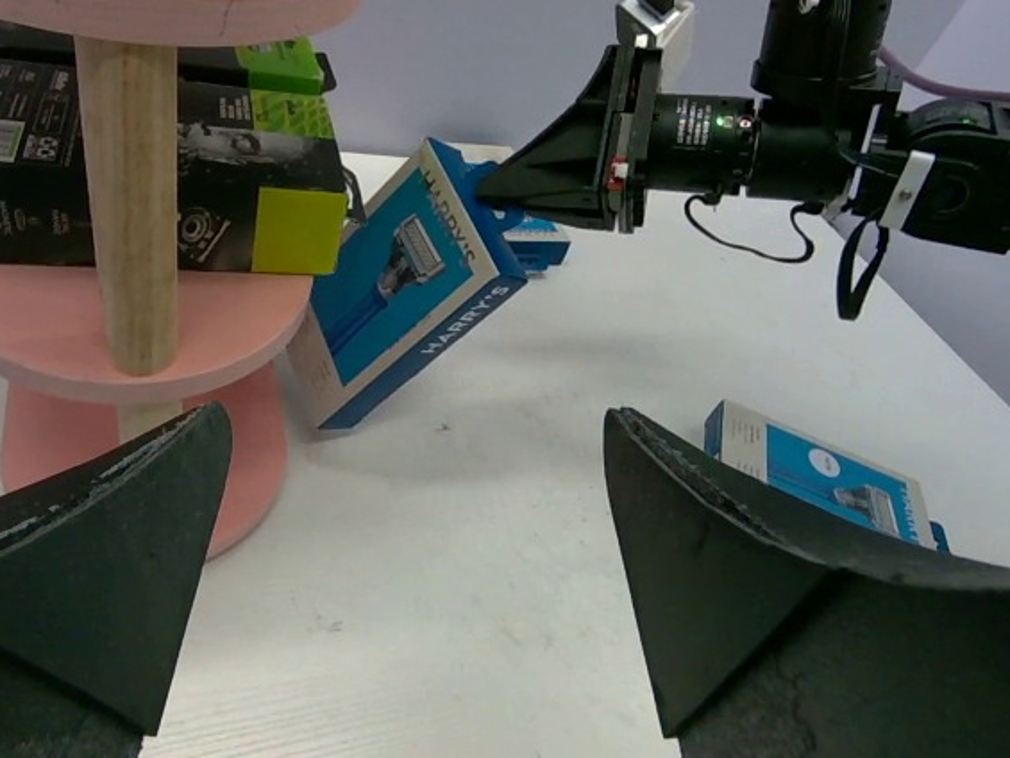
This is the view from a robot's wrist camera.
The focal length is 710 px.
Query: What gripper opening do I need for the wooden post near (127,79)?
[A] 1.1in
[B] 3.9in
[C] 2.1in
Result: A
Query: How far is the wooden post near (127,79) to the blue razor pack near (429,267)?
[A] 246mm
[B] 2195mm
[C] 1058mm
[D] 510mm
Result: A
